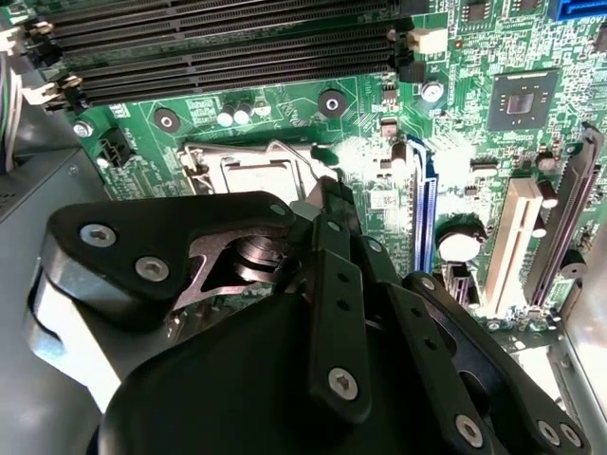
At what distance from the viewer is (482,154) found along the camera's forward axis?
0.153m

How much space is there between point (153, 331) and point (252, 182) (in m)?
0.105

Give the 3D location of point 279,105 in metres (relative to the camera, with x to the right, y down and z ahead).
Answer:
(-0.009, -0.049, 0.152)

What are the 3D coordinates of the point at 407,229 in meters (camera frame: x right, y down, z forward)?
(0.052, 0.002, 0.186)

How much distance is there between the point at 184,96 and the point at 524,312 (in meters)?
0.215

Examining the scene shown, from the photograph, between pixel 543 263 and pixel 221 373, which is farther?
pixel 543 263

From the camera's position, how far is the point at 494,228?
17.9cm

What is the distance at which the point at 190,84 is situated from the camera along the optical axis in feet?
0.482

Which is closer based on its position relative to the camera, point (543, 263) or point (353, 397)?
point (353, 397)

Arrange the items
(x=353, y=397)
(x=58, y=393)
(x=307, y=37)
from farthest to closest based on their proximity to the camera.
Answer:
(x=58, y=393) > (x=307, y=37) > (x=353, y=397)

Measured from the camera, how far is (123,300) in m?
0.069

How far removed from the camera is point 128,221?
0.270 feet

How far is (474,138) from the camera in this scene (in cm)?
14.9

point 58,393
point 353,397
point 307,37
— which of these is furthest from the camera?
point 58,393

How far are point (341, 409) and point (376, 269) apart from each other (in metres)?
0.058

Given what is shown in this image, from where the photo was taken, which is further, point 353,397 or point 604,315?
point 604,315

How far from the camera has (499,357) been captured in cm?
9.8

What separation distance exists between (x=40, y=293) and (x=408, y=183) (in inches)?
5.56

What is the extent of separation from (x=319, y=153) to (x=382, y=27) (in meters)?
0.057

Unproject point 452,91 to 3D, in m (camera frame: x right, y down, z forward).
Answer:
(0.056, -0.050, 0.138)

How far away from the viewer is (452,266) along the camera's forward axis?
195 mm

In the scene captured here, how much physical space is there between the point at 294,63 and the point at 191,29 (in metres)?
0.038

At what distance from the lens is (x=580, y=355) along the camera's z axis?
20.3 cm
